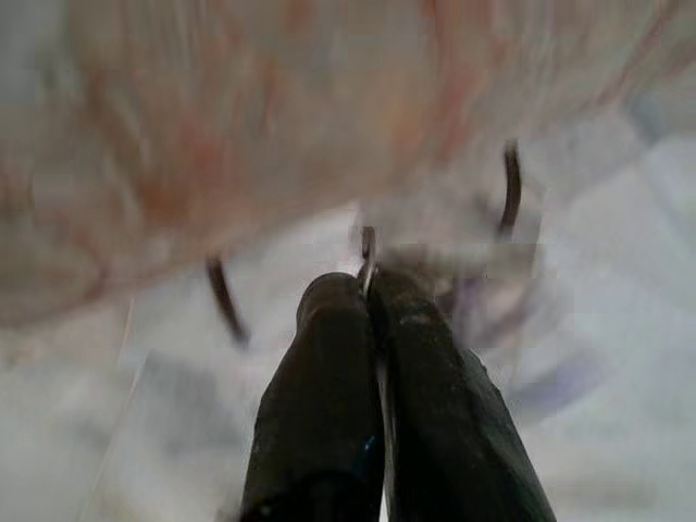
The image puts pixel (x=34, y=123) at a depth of 235 millimetres.
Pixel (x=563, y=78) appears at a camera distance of 425 millimetres.
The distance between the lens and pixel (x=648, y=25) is 398 millimetres.
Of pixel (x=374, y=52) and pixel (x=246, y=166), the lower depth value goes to pixel (x=374, y=52).
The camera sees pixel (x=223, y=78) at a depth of 258 millimetres.
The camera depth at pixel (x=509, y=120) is 459 millimetres.
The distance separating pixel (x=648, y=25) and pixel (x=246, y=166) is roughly 386 millimetres.
